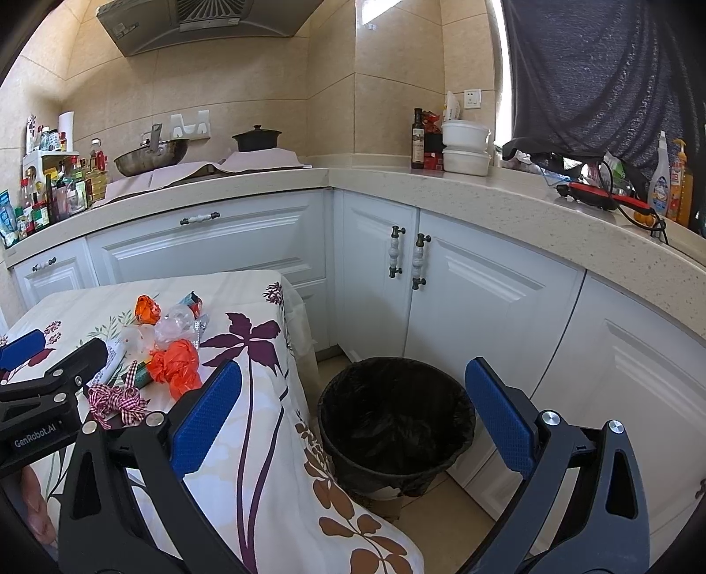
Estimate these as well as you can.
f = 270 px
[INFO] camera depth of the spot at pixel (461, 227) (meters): 0.43
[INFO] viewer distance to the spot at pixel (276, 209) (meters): 0.77
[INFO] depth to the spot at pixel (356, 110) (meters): 0.81
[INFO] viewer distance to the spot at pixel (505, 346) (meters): 0.40
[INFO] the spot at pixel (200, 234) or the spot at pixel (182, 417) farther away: spot at pixel (200, 234)
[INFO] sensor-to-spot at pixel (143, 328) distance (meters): 0.26
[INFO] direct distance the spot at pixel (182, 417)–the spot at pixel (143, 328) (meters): 0.28
